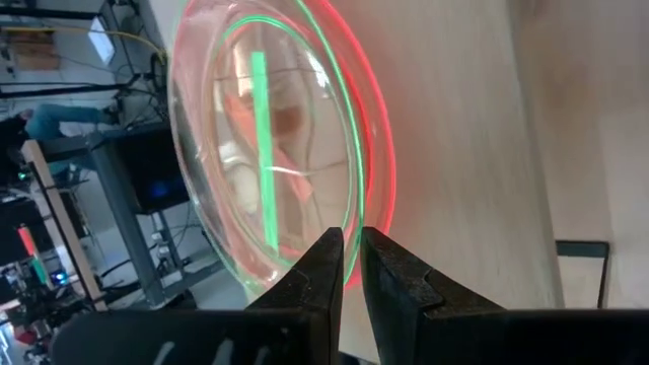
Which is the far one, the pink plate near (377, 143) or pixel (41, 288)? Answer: Pixel (41, 288).
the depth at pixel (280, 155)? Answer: Approximately 152 mm.
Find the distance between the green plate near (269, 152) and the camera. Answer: Approximately 155 mm.
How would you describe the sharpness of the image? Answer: The image is somewhat soft and blurry.
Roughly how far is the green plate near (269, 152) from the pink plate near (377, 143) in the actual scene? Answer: Approximately 58 mm.
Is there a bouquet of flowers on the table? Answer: No, there is no bouquet of flowers on the table.
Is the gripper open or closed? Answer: It is nearly closed.
